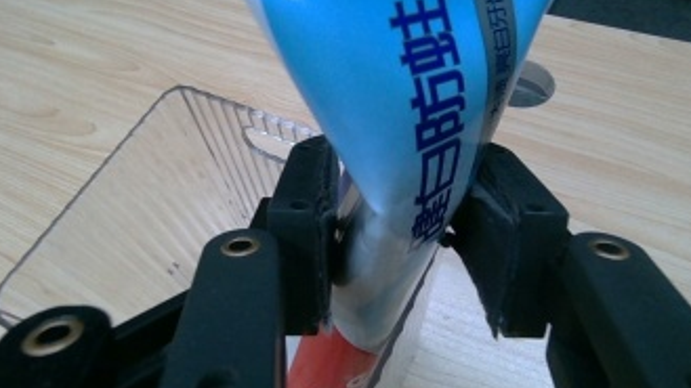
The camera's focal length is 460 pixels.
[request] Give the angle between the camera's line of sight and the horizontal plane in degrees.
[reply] 56°
